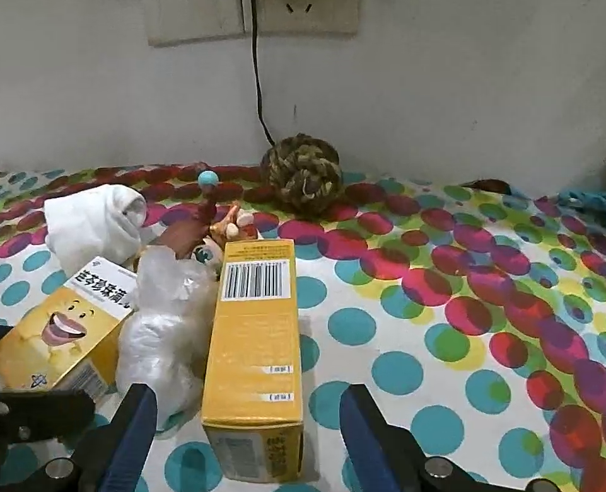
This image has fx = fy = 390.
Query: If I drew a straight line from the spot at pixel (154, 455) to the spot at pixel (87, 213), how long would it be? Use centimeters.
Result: 14.5 centimeters
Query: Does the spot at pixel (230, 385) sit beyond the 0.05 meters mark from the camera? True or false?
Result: True
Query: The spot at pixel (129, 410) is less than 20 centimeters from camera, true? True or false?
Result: True
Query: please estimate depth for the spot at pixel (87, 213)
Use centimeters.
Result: 20.4 centimeters
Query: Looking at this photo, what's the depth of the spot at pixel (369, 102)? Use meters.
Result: 0.292 meters
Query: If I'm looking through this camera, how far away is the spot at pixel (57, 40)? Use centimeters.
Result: 27.9 centimeters
